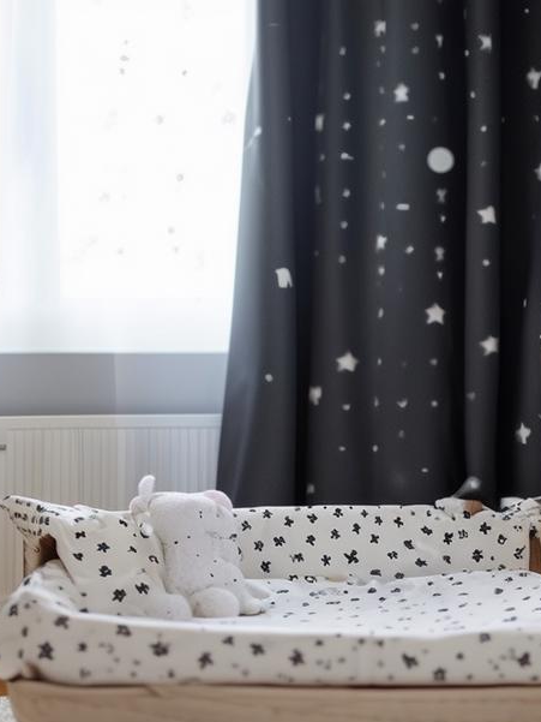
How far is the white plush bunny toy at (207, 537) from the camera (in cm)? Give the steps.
Edges: (152, 475), (220, 618)
Real size ≈ 29.5 cm
Size in pixels = √((220 − 152)² + (618 − 475)²) = 158 px
Focal length ≈ 1070 px
Depth = focal length × real size / size in pixels = 1070 × 29.5 / 158 = 199.8 cm
